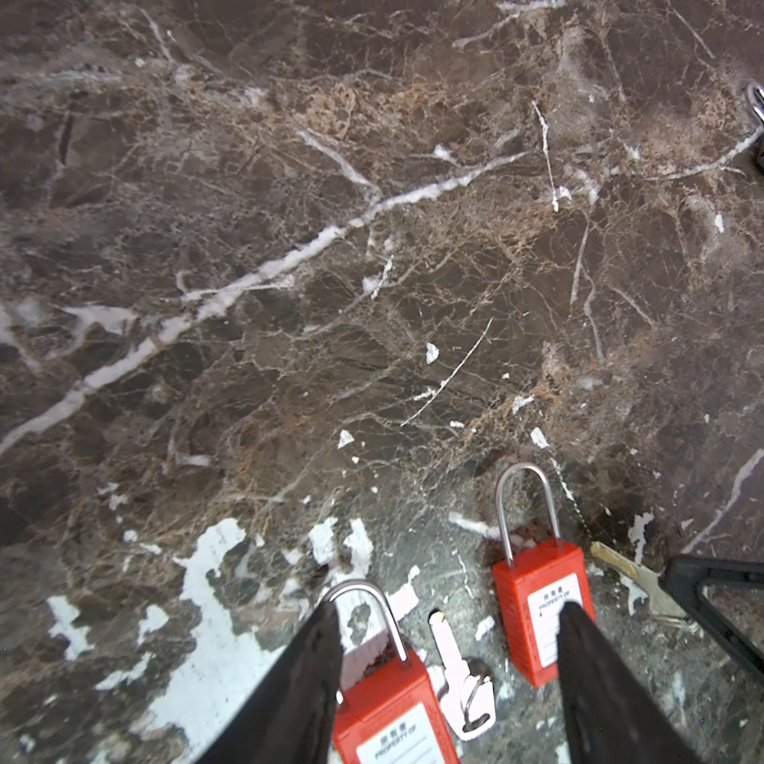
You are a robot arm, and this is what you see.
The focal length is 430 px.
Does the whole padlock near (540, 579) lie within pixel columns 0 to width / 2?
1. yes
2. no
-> 2
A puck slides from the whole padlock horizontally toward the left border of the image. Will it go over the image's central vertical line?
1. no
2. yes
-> 2
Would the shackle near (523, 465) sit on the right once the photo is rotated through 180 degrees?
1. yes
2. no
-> 2
